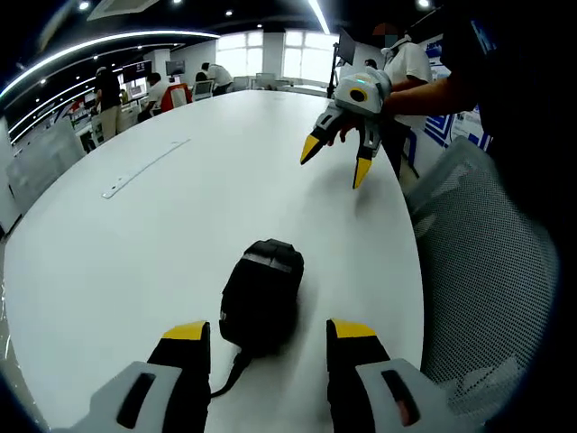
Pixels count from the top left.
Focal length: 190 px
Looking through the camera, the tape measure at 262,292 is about 12 centimetres away.
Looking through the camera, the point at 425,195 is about 32 centimetres away.
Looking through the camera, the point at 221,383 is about 13 centimetres away.
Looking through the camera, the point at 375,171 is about 40 centimetres away.
